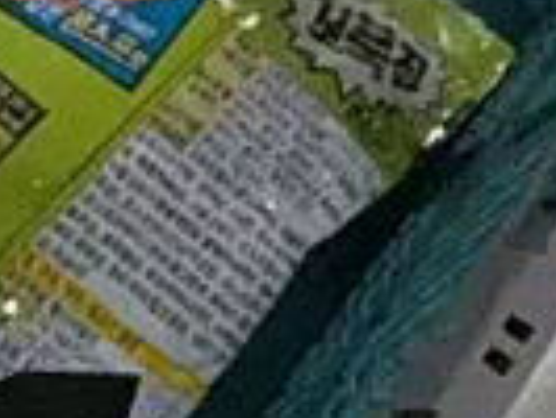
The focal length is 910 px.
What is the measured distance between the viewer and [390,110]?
0.260 metres

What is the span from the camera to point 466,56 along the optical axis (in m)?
0.269

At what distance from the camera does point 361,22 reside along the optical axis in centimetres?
26.4

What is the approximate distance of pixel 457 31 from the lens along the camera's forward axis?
0.271 metres

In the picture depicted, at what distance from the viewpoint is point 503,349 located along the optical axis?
0.433 feet

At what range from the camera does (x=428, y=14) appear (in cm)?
27.0

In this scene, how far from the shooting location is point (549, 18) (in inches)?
10.82

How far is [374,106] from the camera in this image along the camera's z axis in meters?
0.259
